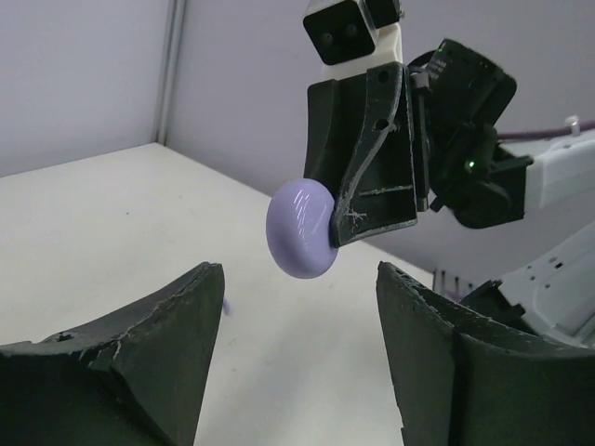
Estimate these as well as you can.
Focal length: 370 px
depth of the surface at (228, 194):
75.6 centimetres
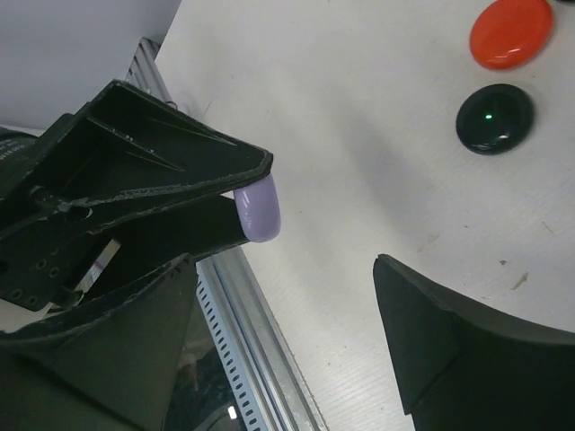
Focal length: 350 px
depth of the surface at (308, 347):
36.9 centimetres
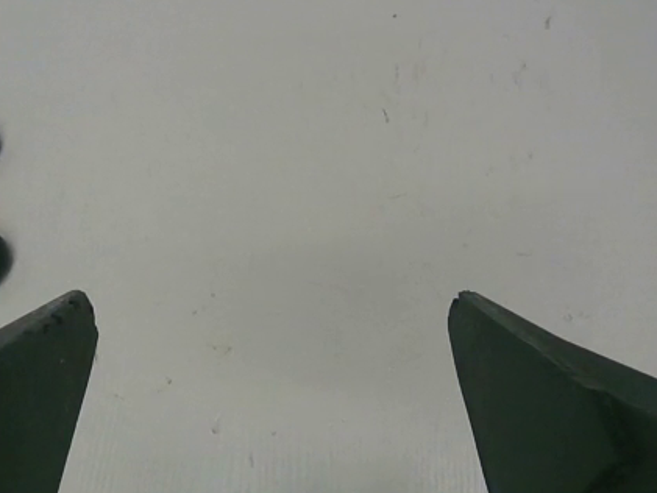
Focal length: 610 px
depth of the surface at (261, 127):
45.6 centimetres
